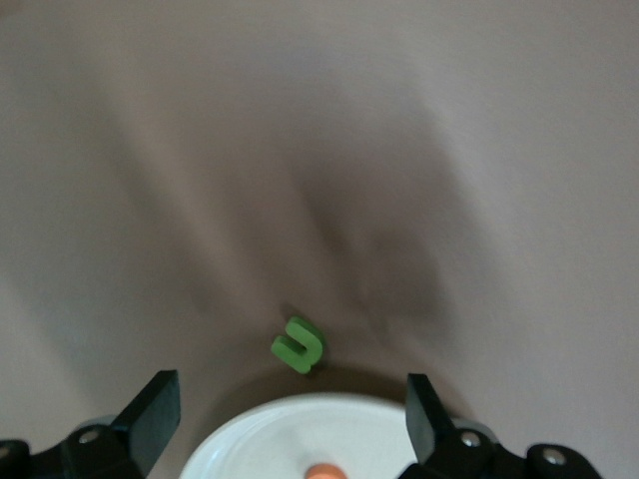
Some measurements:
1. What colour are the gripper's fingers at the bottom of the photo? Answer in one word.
Black
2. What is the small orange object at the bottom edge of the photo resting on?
The round white plate
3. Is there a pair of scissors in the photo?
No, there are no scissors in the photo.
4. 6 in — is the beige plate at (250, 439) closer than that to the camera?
No
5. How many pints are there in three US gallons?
There are 24 US pints in three US gallons.
